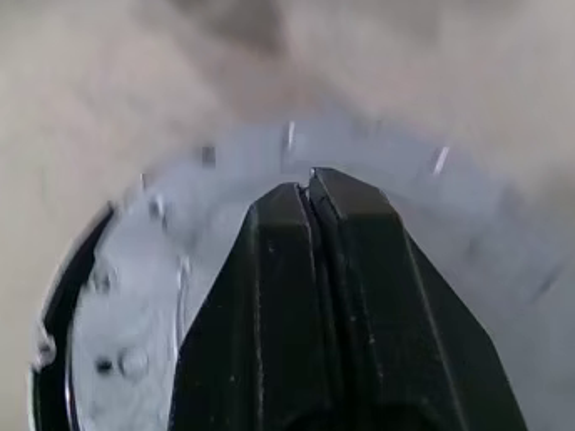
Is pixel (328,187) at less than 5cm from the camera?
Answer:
no
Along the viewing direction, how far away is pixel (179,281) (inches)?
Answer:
4.4in
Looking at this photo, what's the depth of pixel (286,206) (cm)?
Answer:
8.2cm
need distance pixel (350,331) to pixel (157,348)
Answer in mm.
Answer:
52mm
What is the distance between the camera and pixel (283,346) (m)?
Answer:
0.063m
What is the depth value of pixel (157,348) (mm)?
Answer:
109mm
